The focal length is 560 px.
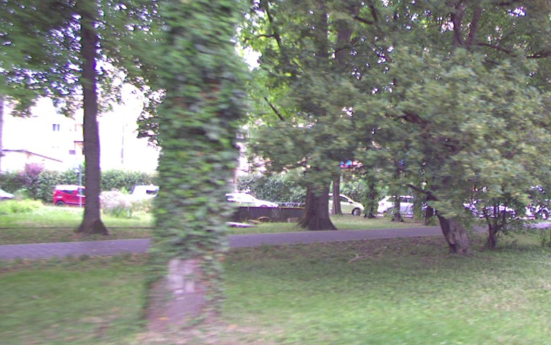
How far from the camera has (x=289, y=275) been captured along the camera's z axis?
9.66 meters

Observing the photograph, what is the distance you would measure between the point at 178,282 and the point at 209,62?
459 centimetres

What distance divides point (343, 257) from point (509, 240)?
26.1 feet

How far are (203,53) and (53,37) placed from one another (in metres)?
1.78

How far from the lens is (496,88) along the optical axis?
806cm

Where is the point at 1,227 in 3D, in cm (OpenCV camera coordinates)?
(-770, 150, 1659)

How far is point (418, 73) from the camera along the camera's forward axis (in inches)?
336

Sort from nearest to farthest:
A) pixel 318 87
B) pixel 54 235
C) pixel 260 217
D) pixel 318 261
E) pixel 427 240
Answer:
pixel 318 87 → pixel 318 261 → pixel 54 235 → pixel 427 240 → pixel 260 217

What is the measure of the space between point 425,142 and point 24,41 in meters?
5.42

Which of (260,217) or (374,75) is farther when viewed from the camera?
(260,217)

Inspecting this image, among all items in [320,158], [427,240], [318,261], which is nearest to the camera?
[320,158]

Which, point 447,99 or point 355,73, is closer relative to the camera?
point 447,99

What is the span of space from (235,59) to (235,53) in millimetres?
163

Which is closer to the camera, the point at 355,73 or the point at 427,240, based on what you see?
the point at 355,73

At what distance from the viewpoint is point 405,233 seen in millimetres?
17793

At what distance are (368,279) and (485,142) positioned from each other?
10.2ft

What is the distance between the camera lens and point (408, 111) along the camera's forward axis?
9.00 meters

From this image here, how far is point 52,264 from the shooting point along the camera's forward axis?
1005 centimetres

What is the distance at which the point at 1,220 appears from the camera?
61.6ft

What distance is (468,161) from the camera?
23.4 feet

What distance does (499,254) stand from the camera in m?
13.1

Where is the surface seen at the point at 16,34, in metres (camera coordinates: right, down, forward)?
(-2.31, -1.19, 5.29)

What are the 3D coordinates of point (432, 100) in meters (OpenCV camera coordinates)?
(2.10, -0.92, 7.41)
